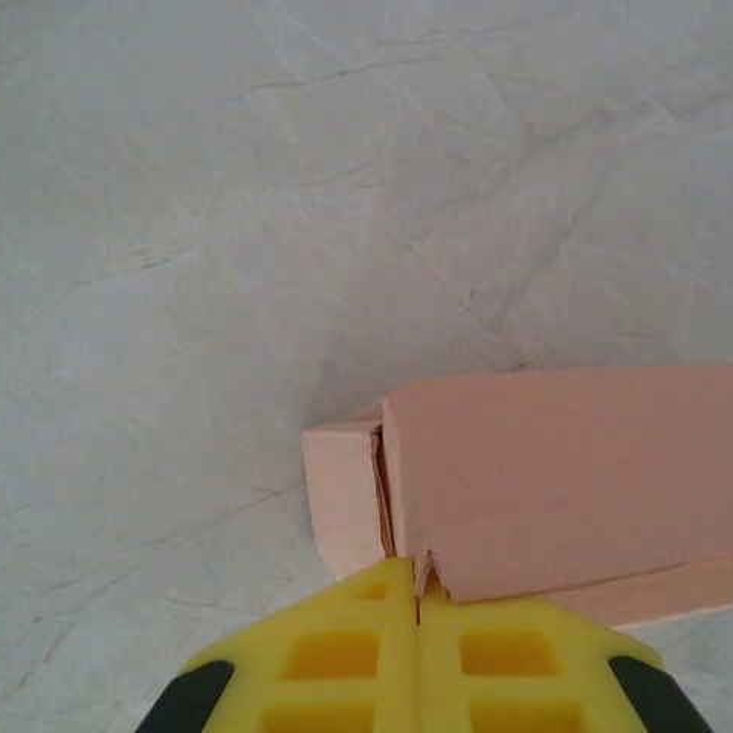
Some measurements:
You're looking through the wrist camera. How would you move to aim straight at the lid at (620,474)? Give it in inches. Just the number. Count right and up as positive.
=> 1.2, 0.7
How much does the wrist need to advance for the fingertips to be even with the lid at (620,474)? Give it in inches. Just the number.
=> 0.3
